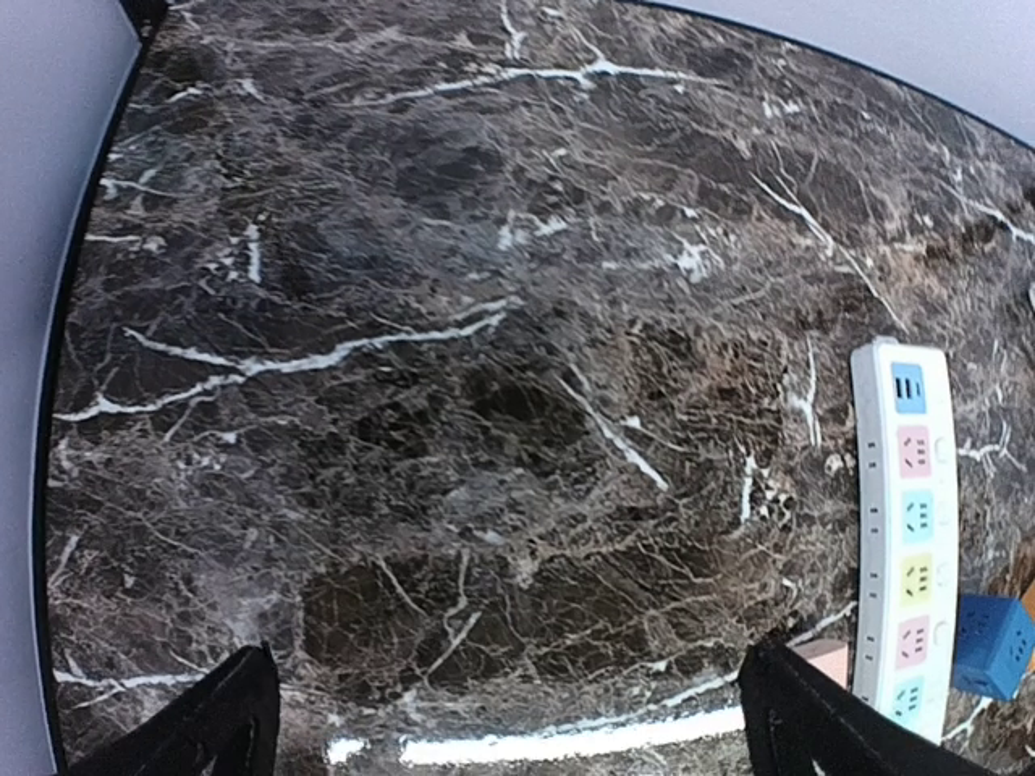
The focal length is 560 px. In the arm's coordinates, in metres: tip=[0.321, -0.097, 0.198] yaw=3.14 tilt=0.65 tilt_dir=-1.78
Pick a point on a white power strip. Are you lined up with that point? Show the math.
White power strip: at (899, 380)
Where the gripper would land if lowered vertically: (461, 572)
Offset right in the picture ~ 0.279 m
Offset up in the picture ~ 0.097 m
Picture right, in the arm's axes = (cos(yaw), sin(yaw)) = (cos(3.14), sin(3.14)) = (-1.000, 0.002)
Picture up, in the arm's axes = (-sin(yaw), cos(yaw)) = (-0.002, -1.000)
Move = offset right * picture right + offset up * picture up = 0.279 * (-1.000, 0.002) + 0.097 * (-0.002, -1.000) = (-0.279, -0.096) m
New position = tip + move = (0.321, -0.097) + (-0.279, -0.096) = (0.042, -0.193) m
Length of the move = sqrt((-0.279)**2 + (-0.096)**2) = 0.295 m
Lined up (within 0.02 m)? 0.295 >= 0.02, so no
